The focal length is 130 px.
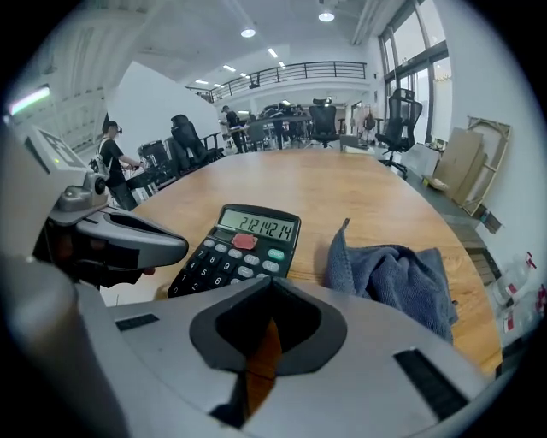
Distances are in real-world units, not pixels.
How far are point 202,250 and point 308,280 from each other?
11.5 centimetres

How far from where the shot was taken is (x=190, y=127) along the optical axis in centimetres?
154.4

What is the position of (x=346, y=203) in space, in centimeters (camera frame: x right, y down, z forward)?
(14.0, -2.3, 22.1)

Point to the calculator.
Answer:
(244, 249)

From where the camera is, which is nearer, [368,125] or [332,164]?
[332,164]

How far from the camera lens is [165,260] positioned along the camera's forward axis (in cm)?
9.8

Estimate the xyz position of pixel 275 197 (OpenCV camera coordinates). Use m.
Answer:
(0.009, -0.039, 0.272)

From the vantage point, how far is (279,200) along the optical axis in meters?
0.258

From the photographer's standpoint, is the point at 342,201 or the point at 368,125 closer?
the point at 342,201

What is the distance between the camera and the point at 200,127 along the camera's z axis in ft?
12.069

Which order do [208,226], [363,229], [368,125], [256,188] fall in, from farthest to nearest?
[368,125]
[256,188]
[208,226]
[363,229]

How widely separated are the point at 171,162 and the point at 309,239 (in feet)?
6.240

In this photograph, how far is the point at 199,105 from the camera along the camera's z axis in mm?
3472

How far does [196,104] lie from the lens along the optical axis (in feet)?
10.833

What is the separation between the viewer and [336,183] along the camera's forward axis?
0.295 metres

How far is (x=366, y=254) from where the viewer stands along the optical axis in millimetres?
118

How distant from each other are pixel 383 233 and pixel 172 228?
0.374 m

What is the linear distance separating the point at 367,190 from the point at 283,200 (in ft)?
0.645

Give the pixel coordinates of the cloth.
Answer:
(395, 278)
